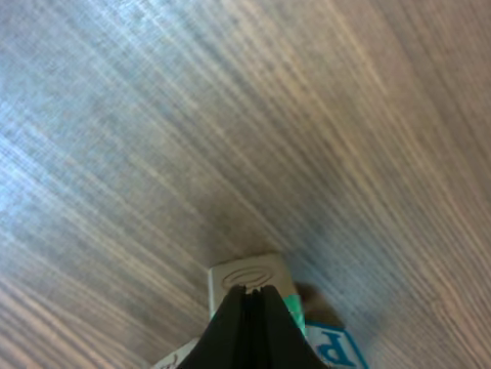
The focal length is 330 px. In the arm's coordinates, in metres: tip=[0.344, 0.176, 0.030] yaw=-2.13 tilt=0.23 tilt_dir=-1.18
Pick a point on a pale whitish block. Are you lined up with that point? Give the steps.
Pale whitish block: pixel (254, 272)
Going straight down, the gripper lands at: (239, 241)
Error right in the picture ≈ 0.005 m
Error up in the picture ≈ -0.008 m
Picture right, in the arm's axes = (cos(yaw), sin(yaw)) = (cos(-2.13), sin(-2.13)) = (-0.531, -0.848)
Picture up, in the arm's axes = (-sin(yaw), cos(yaw)) = (0.848, -0.531)
Move = error right × picture right + error up × picture up = 0.005 × (-0.531, -0.848) + (-0.008) × (0.848, -0.531) = (-0.009, 0.000) m
Goal = tip + move = (0.344, 0.176) + (-0.009, 0.000) = (0.335, 0.176) m
Distance to move = √((-0.009)² + 0.000²) = 0.009 m
Lined up (within 0.02 m)? 0.009 < 0.02, so yes
